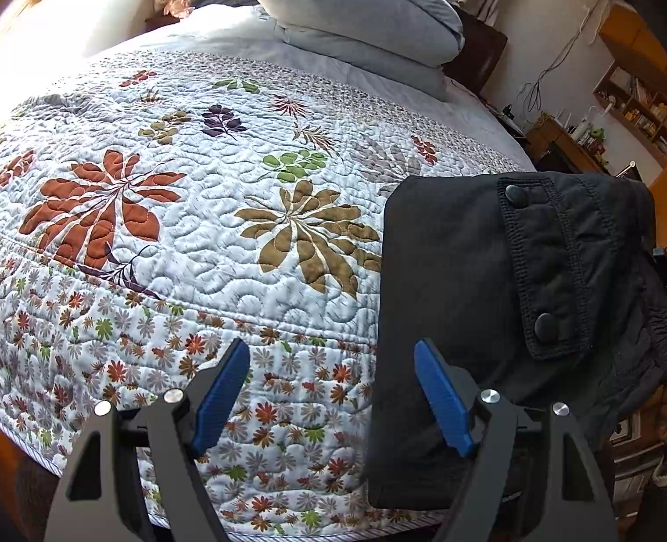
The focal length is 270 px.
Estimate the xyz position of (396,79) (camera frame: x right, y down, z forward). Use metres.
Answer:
(0.231, -0.703, 0.786)

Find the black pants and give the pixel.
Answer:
[497, 303]

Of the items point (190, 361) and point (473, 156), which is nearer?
point (190, 361)

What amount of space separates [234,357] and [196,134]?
1.042 feet

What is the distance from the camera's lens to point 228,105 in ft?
1.16

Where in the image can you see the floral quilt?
(190, 215)

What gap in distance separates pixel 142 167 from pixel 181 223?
10.2 centimetres

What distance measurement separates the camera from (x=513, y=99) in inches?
62.03

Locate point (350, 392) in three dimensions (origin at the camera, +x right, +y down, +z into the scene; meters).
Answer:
(0.013, 0.090, 0.186)

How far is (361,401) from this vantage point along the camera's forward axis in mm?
185

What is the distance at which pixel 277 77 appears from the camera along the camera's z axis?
493 millimetres

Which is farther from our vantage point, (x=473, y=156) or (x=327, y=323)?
(x=473, y=156)

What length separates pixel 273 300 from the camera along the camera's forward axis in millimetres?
199

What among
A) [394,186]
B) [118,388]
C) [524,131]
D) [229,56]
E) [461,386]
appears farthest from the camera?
[524,131]

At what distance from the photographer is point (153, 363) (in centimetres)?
14.0

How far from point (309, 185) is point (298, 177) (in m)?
0.02

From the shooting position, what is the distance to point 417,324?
0.16 m

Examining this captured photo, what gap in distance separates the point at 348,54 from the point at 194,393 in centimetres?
102.7

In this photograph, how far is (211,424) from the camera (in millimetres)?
71
